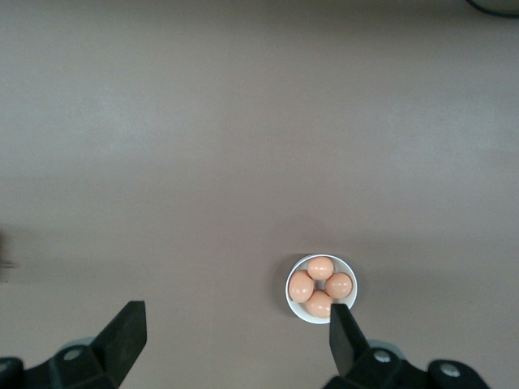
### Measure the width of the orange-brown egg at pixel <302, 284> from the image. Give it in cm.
approximately 4.0 centimetres

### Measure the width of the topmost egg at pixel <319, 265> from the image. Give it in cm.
approximately 4.4 centimetres

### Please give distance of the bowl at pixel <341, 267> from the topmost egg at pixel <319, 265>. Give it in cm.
approximately 4.6 centimetres

